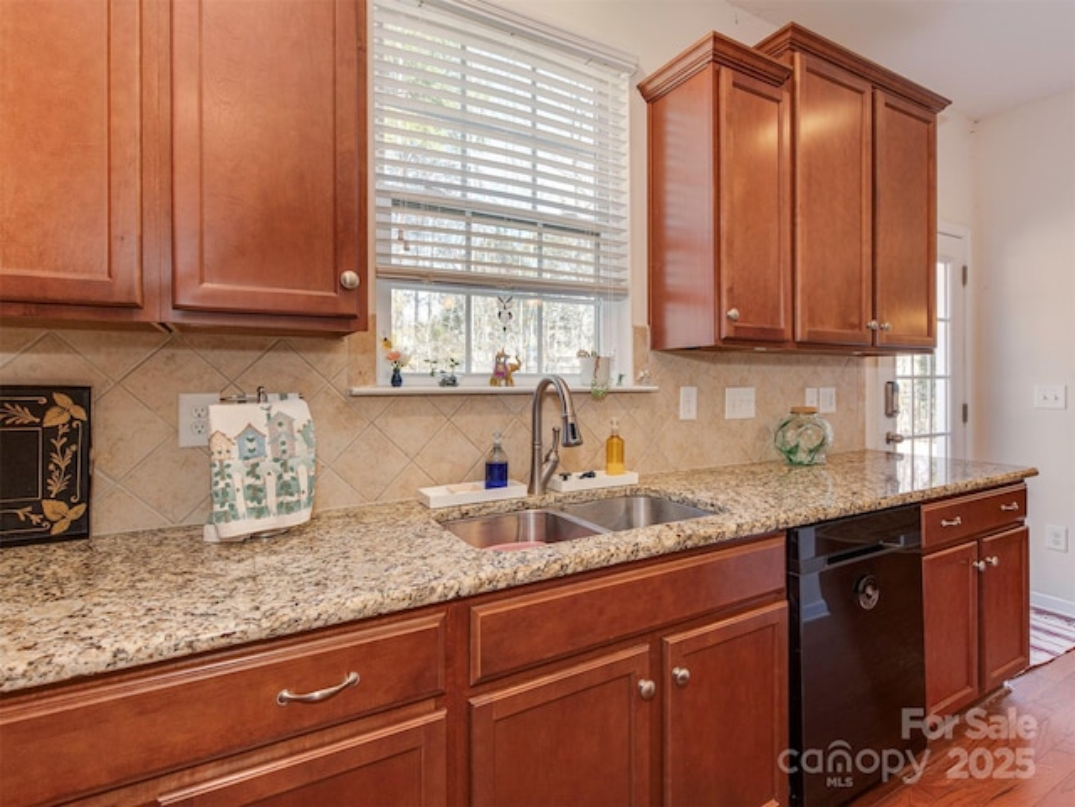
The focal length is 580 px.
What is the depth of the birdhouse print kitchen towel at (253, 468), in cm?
127.3
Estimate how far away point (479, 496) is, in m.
1.633
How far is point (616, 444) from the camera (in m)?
1.924
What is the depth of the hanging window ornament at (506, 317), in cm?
197.0
